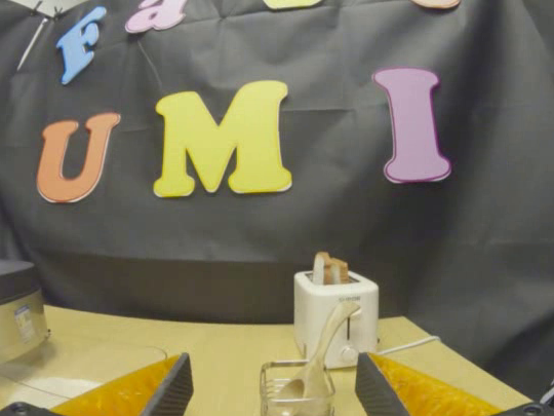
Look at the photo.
Q: Between point column 267, row 98 and point column 509, row 61, how far is it (cm)? Leave out the unit.
A: 62.8
Q: what depth is point column 73, row 196 at
Answer in cm. Leave out the unit.
A: 82.2
Q: Could you tell me how far apart point column 322, row 213 and point column 160, row 266 really are (cm)? Leave out the unit.
A: 40.1
Q: Depth of point column 267, row 98 from the viewer (cm)? Leave out the unit.
A: 75.8
